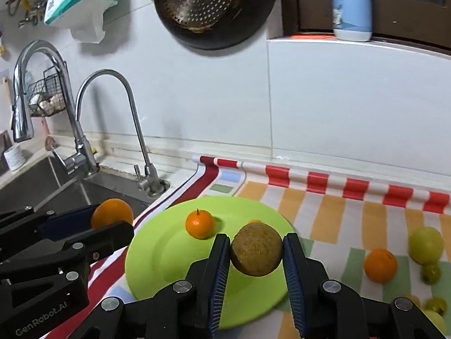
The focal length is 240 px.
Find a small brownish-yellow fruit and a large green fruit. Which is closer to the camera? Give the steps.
Small brownish-yellow fruit: pixel (257, 244), depth ≈ 11.0 cm
Large green fruit: pixel (425, 241), depth ≈ 24.3 cm
Comparison: 11.0 < 24.3
Answer: small brownish-yellow fruit
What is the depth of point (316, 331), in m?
0.061
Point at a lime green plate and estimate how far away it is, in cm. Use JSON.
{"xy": [161, 253], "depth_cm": 29.6}
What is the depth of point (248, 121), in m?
0.422
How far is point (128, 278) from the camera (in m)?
0.243
